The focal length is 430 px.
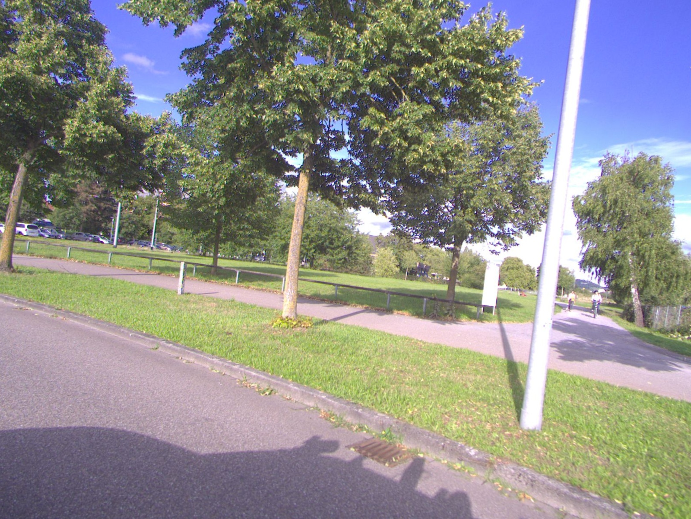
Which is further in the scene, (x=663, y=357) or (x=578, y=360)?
(x=663, y=357)

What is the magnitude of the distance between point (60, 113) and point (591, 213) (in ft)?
104

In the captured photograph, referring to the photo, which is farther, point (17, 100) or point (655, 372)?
point (17, 100)

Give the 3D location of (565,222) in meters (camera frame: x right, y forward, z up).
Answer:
(2.31, 4.35, 0.37)

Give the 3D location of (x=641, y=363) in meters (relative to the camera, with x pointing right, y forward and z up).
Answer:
(6.79, 9.30, -2.29)

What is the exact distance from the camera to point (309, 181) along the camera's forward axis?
8.61m

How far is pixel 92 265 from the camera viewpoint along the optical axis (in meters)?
19.6

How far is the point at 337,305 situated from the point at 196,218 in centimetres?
850

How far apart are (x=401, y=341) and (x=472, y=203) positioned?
5.70 metres

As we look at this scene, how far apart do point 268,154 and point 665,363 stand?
10252mm

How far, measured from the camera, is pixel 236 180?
9.30 meters

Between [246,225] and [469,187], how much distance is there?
10718mm

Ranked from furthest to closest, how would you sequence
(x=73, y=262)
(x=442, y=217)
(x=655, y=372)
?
(x=73, y=262) > (x=442, y=217) > (x=655, y=372)

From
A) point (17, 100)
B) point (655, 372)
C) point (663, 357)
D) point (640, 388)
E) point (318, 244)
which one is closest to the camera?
point (640, 388)

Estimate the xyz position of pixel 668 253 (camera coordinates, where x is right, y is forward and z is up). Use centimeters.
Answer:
(2168, 2732, 39)

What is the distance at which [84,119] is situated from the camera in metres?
12.3

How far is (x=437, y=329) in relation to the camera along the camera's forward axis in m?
11.3

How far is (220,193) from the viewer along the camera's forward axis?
960 cm

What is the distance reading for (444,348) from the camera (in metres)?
8.45

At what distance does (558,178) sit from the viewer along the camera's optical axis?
14.3 feet

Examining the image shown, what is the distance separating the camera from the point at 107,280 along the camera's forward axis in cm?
1409

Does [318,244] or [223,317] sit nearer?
[223,317]

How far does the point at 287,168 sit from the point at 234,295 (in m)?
6.21
